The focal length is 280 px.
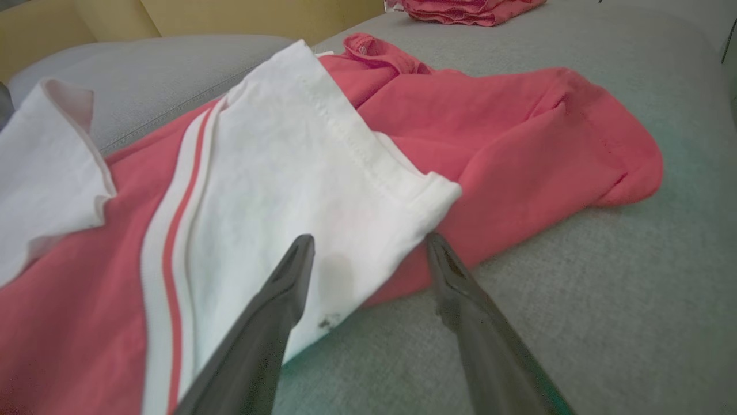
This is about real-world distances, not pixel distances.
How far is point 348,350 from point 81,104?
194 millimetres

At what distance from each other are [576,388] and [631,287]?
0.050 metres

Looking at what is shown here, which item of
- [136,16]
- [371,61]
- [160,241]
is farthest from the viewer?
[136,16]

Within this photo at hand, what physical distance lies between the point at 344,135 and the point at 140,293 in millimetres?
104

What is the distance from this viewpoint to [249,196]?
12.5 centimetres

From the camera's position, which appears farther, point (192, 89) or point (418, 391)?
point (192, 89)

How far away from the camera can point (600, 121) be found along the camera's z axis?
0.463 feet

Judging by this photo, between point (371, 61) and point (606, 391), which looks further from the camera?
point (371, 61)

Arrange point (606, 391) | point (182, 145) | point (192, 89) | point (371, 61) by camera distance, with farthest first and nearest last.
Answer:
point (192, 89), point (371, 61), point (182, 145), point (606, 391)

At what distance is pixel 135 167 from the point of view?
5.21 inches

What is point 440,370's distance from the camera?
94 millimetres

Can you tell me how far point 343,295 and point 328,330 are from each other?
0.013m

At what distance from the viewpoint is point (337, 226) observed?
0.385 feet

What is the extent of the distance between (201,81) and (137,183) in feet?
1.615

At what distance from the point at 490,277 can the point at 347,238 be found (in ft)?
0.196

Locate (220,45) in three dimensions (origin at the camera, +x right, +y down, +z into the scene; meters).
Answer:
(-0.340, -0.403, 0.633)

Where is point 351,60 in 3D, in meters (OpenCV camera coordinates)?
(-0.013, -0.123, 0.215)

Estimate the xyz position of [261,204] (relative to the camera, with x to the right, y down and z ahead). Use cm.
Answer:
(-4.7, -0.7, 12.4)

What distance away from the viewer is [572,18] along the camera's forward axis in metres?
0.303

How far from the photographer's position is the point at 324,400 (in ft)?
0.299

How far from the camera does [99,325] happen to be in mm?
98

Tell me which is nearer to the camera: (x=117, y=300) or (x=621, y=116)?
(x=117, y=300)

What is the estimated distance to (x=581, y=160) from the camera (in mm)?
132
